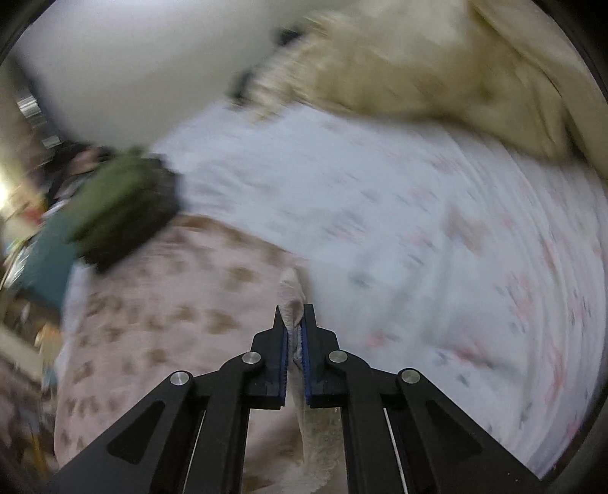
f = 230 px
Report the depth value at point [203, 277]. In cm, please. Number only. 30.4
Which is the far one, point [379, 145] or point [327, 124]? point [327, 124]
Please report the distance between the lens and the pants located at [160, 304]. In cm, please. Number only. 30.7
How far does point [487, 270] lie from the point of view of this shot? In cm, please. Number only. 17.6
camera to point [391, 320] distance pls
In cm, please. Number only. 18.9
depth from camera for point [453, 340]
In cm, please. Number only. 15.7
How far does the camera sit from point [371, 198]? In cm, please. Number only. 28.1
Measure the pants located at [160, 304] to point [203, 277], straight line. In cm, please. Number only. 9.1
